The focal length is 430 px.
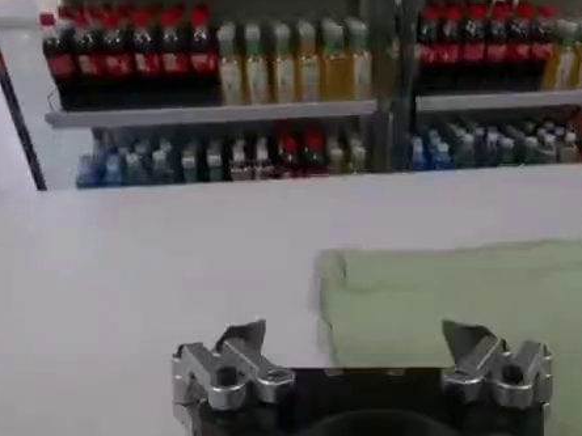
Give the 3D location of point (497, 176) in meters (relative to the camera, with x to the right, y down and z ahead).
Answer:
(0.276, -0.056, 0.555)

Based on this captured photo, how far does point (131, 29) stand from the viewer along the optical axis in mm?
1139

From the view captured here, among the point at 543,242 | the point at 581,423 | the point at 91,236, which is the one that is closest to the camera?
the point at 581,423

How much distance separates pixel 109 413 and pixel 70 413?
0.02m

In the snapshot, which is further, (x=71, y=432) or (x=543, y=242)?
(x=543, y=242)

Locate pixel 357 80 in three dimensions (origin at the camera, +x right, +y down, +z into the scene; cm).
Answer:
(18.8, -38.7, 120.6)

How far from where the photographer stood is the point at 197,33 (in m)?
1.14

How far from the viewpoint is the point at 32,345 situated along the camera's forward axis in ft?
1.06

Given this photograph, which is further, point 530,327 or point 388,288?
point 388,288

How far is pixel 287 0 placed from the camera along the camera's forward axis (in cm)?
136.5

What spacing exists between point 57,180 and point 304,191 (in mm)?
1507

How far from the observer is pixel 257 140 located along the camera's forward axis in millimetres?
1402

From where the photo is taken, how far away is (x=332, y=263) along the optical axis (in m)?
0.40

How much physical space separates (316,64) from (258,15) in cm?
34.0

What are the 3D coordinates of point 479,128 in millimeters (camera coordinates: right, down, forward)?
(613, -291, 1360)

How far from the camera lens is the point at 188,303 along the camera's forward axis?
0.35 meters

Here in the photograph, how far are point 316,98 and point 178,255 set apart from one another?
902mm

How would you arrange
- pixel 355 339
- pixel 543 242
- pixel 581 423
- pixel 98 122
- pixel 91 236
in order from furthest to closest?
pixel 98 122 > pixel 91 236 > pixel 543 242 > pixel 355 339 > pixel 581 423

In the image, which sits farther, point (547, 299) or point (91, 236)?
point (91, 236)

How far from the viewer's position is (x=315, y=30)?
120.9cm

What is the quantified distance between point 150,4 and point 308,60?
1.808 ft

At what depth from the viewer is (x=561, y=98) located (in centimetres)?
124.4

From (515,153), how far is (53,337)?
4.645ft
